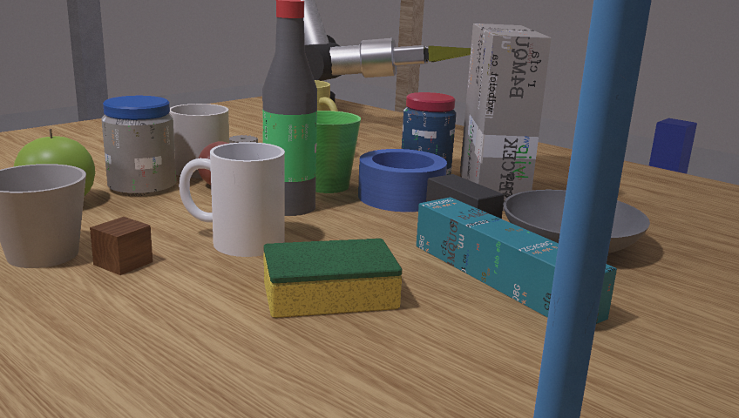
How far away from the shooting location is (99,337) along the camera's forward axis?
515mm

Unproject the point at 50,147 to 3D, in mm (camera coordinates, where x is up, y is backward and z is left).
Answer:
(66, -738, 341)

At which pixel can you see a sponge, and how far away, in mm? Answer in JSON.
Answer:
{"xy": [330, 277], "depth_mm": 551}

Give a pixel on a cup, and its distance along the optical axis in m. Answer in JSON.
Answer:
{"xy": [41, 214], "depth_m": 0.600}

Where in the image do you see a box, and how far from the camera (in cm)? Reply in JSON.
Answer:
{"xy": [504, 106], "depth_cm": 78.0}

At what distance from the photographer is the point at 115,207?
2.552 ft

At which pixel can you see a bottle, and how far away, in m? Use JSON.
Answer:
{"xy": [292, 108], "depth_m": 0.736}

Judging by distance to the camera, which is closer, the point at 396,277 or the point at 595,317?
the point at 595,317

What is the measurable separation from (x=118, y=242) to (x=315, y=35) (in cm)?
64.3

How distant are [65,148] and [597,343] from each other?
0.571 metres

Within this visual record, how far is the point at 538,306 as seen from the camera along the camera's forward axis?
0.580 metres

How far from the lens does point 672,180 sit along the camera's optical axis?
0.977 metres

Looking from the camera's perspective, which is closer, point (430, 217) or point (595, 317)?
point (595, 317)

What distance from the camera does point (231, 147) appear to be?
69.1cm

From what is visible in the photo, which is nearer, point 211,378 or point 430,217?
point 211,378

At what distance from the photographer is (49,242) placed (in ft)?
2.019

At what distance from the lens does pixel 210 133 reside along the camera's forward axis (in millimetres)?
881

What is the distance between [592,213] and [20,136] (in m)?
1.043

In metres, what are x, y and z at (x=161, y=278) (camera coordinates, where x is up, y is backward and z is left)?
(-0.062, -0.614, 0.185)

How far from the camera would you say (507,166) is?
804 mm

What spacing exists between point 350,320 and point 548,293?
164mm
